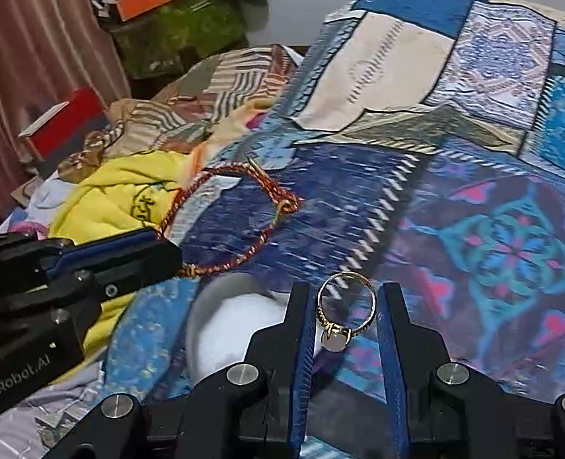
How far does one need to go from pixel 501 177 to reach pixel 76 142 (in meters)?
1.171

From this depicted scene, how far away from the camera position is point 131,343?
0.375 metres

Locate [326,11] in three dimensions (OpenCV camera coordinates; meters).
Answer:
(0.159, -0.894, 1.504)

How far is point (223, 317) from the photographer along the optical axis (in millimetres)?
275

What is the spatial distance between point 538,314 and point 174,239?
14.22 inches

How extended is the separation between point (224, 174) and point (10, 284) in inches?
13.72

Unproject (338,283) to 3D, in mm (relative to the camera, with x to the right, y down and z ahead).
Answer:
(40, 40, 294)

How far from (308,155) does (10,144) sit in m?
1.617

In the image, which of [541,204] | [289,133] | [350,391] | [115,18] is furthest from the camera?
[115,18]

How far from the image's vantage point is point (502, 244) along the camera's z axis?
0.871ft

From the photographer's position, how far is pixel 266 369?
8.5 cm

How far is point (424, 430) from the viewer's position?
68mm

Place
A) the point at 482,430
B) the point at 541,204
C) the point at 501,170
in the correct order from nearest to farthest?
1. the point at 482,430
2. the point at 541,204
3. the point at 501,170

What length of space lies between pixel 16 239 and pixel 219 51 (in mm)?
1689

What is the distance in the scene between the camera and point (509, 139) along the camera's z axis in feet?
1.283

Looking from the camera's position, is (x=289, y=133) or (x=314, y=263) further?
(x=289, y=133)

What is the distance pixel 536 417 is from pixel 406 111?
0.524m

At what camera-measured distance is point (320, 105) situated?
57.1 centimetres

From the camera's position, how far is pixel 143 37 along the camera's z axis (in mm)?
1494

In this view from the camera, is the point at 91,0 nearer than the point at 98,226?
No

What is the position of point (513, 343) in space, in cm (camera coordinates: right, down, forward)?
(14.8, 7.8, 23.0)

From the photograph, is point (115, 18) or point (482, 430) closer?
point (482, 430)

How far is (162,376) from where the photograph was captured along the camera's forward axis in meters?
0.310
